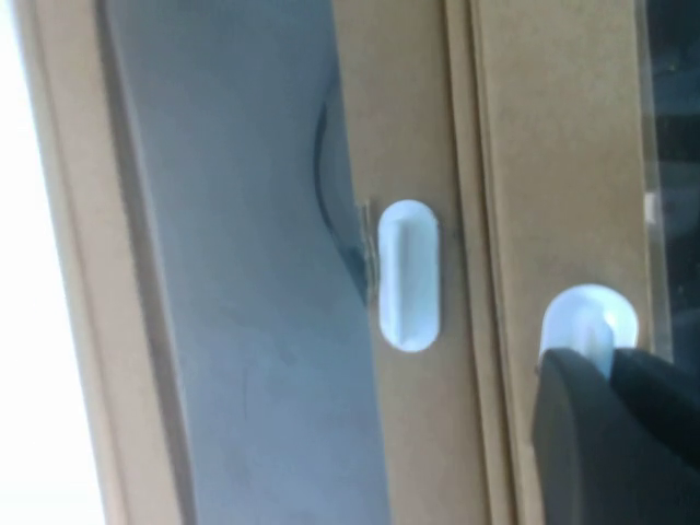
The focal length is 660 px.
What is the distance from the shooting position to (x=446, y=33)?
15.5 centimetres

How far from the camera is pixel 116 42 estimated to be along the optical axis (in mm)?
200

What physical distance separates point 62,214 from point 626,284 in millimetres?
175

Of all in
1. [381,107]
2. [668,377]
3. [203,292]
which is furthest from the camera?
[203,292]

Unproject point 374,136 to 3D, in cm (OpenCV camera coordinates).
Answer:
(0.8, -3.4, 16.8)

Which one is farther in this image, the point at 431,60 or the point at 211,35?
the point at 211,35

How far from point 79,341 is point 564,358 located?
177mm

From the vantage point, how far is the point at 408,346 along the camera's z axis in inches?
6.77

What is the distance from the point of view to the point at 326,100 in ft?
0.587

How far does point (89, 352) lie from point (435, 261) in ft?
0.428

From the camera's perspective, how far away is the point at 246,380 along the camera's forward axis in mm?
206

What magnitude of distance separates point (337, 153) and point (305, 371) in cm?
6.5

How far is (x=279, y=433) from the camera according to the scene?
0.204 metres

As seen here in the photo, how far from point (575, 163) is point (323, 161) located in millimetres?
71

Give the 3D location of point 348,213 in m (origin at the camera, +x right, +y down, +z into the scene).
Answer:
(0.002, -0.016, 0.184)

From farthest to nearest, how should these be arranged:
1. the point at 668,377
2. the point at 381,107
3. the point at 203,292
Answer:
1. the point at 203,292
2. the point at 381,107
3. the point at 668,377

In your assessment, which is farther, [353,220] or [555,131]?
[353,220]

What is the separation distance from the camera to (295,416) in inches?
7.92

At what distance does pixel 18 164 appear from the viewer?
0.708 feet

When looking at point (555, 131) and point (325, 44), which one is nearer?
point (555, 131)

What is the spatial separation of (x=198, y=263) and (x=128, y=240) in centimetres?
2.7

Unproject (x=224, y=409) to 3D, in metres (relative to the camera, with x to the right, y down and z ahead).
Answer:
(-0.037, 0.045, 0.211)

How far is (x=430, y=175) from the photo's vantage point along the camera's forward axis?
0.537ft
